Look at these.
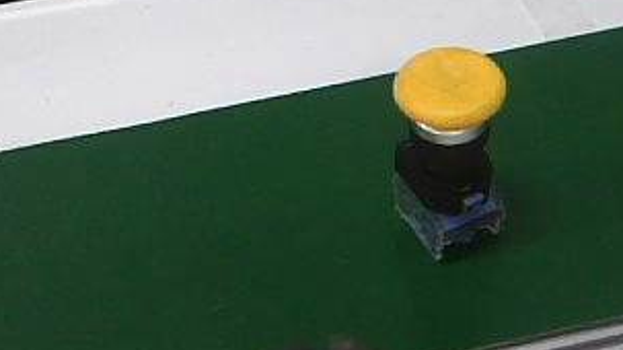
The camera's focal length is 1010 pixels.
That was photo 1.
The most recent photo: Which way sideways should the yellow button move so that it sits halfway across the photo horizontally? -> Left.
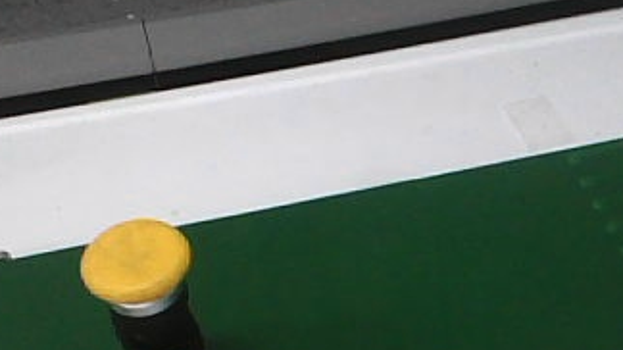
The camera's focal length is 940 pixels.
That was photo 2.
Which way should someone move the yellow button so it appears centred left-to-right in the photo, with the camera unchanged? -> Right.
